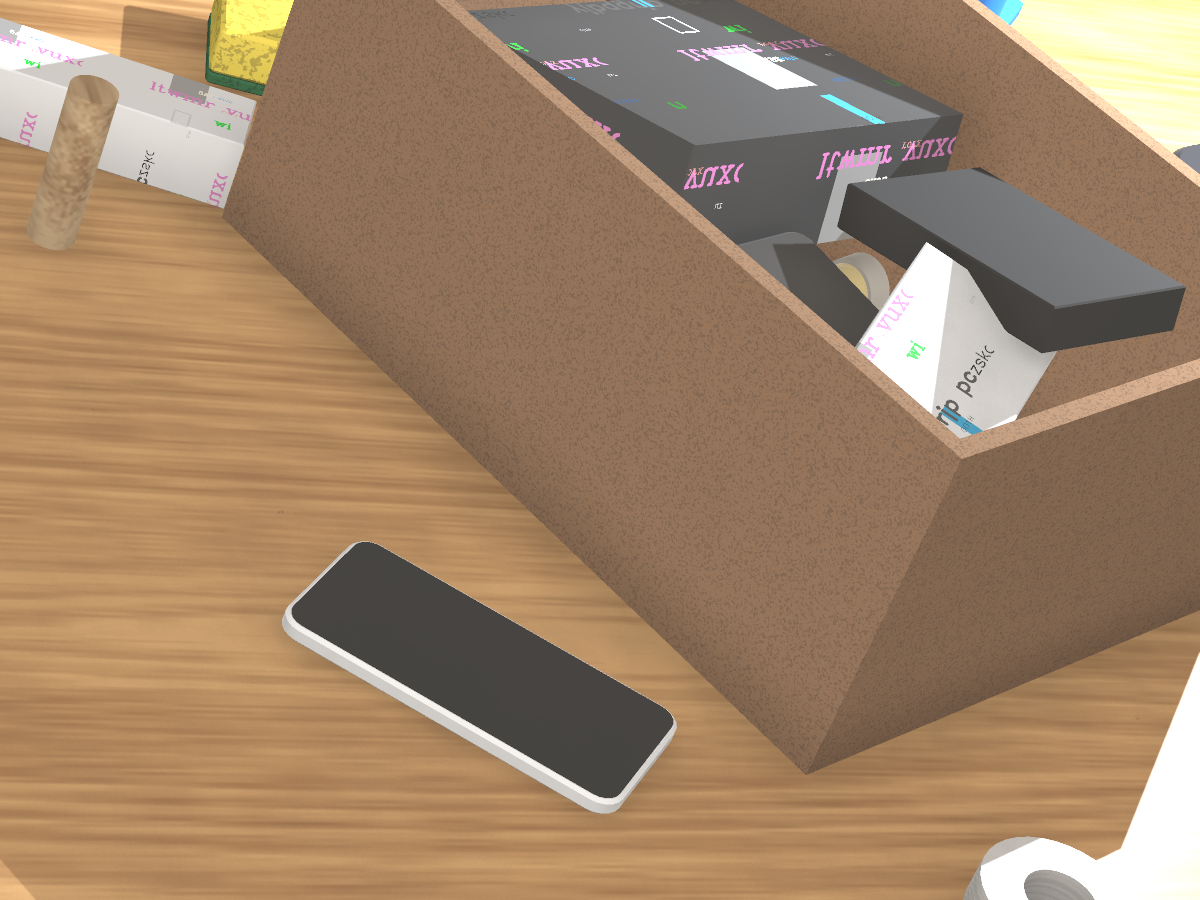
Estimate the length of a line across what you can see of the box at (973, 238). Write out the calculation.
Real size ~ 14.2 cm
Edges: (873, 180), (1140, 335)
Size in the image = sqrt((1140 - 873)**2 + (335 - 180)**2) = 309 px
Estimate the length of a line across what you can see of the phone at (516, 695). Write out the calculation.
Real size ~ 15.6 cm
Edges: (314, 580), (646, 770)
Size in the image = sqrt((646 - 314)**2 + (770 - 580)**2) = 383 px
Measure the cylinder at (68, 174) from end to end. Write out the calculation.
Real size ~ 8.2 cm
Edges: (47, 247), (97, 77)
Size in the image = sqrt((97 - 47)**2 + (247 - 77)**2) = 177 px
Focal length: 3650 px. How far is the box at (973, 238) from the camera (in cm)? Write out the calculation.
Depth = focal length * real size / size in the image = 3650 * 14.2 / 309 = 167.7 cm
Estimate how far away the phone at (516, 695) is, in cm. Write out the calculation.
Depth = focal length * real size / size in the image = 3650 * 15.6 / 383 = 148.7 cm
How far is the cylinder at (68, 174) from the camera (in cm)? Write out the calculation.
Depth = focal length * real size / size in the image = 3650 * 8.2 / 177 = 169.1 cm
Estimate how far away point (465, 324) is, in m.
1.590
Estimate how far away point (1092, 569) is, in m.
1.577
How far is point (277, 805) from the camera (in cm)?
138.3
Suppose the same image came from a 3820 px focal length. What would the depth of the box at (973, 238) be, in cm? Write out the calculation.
Depth = focal length * real size / size in the image = 3820 * 14.2 / 309 = 175.5 cm
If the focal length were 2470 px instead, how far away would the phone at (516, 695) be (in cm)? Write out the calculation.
Depth = focal length * real size / size in the image = 2470 * 15.6 / 383 = 100.6 cm
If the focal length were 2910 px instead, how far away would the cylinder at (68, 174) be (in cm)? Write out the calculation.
Depth = focal length * real size / size in the image = 2910 * 8.2 / 177 = 134.8 cm
